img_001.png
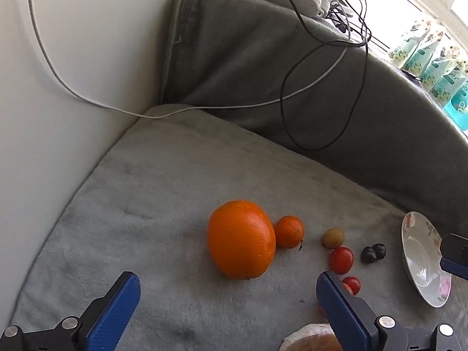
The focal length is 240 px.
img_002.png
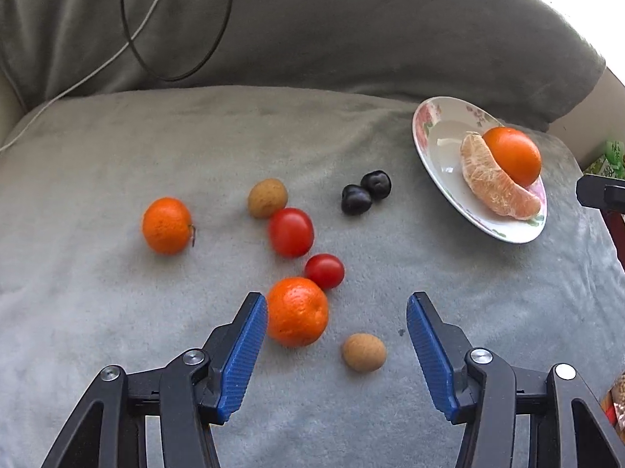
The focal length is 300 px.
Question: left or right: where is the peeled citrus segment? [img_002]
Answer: Right

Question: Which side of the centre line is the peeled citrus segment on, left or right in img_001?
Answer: Right

